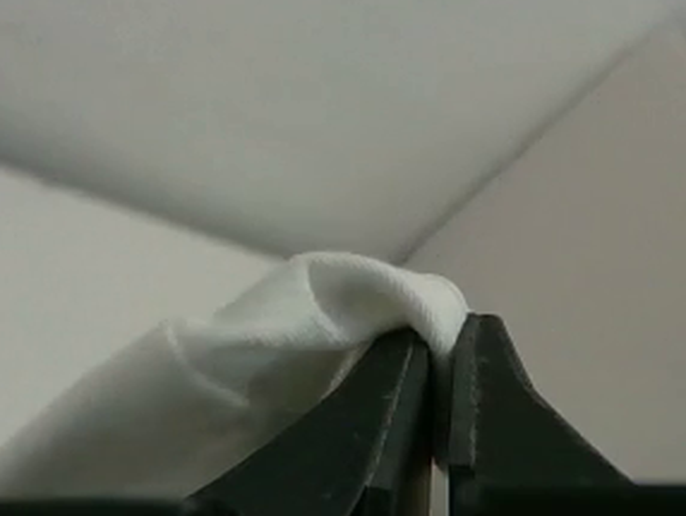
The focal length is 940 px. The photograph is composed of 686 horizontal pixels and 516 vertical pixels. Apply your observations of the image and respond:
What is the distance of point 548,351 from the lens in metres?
1.121

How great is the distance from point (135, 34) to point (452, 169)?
458mm

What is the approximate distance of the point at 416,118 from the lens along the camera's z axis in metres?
1.122

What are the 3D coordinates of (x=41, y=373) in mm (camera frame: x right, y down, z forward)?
(-246, 95, 824)

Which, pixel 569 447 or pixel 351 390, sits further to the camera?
pixel 351 390

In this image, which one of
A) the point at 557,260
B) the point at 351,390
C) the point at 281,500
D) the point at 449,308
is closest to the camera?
the point at 281,500

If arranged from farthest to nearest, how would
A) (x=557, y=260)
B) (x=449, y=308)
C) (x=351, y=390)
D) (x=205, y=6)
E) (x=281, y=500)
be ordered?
(x=557, y=260), (x=205, y=6), (x=449, y=308), (x=351, y=390), (x=281, y=500)

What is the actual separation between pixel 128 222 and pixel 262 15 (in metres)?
0.267

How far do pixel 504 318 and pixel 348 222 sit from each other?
0.238 meters

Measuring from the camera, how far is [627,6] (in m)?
1.078

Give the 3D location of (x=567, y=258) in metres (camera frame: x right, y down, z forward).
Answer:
(0.276, 0.000, 1.128)

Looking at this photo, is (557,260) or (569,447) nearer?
(569,447)

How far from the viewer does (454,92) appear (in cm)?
110.9

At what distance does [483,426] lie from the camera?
9.6 centimetres

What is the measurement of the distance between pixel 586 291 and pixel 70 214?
1.894ft

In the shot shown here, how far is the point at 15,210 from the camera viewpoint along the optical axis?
0.930 m

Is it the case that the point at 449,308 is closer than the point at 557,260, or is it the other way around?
the point at 449,308

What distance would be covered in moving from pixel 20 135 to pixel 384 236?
0.493 metres

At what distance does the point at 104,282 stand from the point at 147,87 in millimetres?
199

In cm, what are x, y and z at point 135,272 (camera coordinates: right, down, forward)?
(-20.6, 1.4, 99.3)

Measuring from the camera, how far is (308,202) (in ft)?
3.880

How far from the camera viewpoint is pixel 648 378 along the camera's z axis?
3.333 feet

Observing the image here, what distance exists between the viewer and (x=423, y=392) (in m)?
0.121
